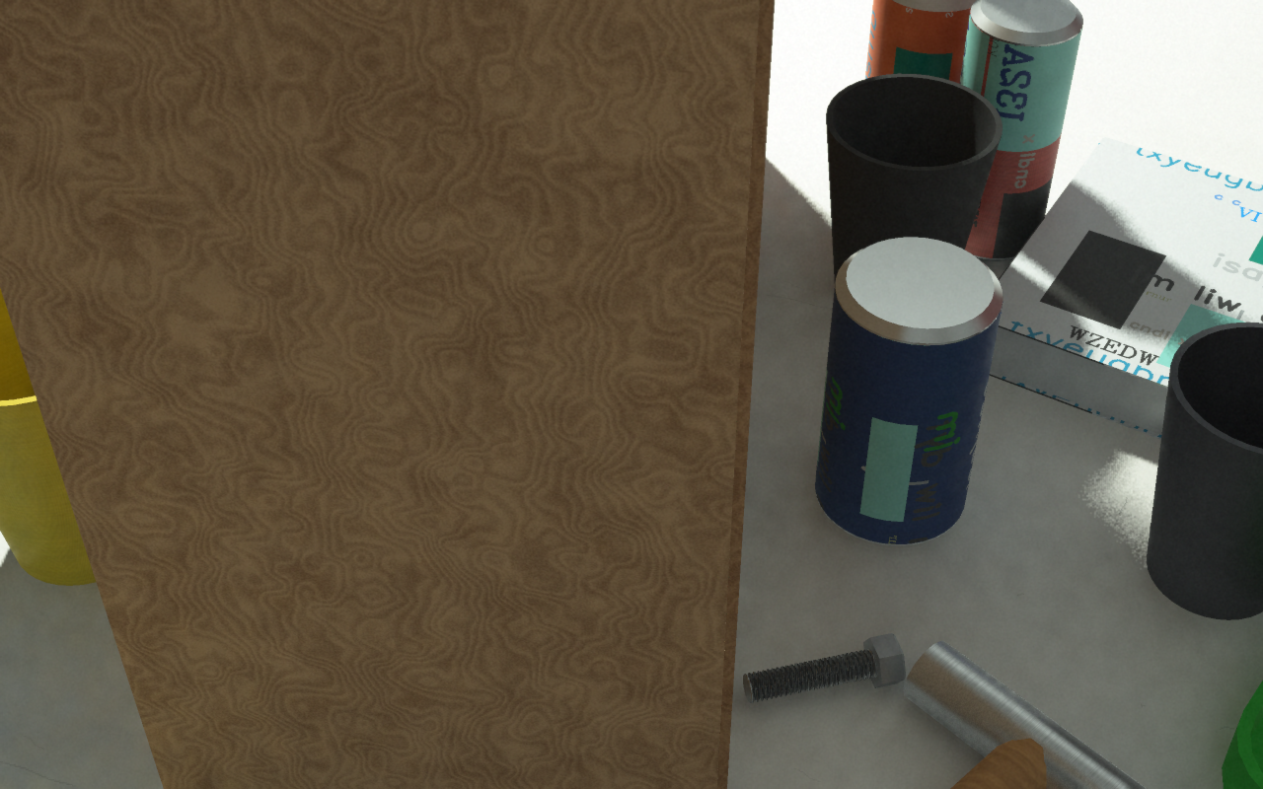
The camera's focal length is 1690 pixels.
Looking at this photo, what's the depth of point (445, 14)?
38.2 centimetres
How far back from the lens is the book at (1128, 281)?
81.1 centimetres
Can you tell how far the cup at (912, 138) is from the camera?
83.2 centimetres
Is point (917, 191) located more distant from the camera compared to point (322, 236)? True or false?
true
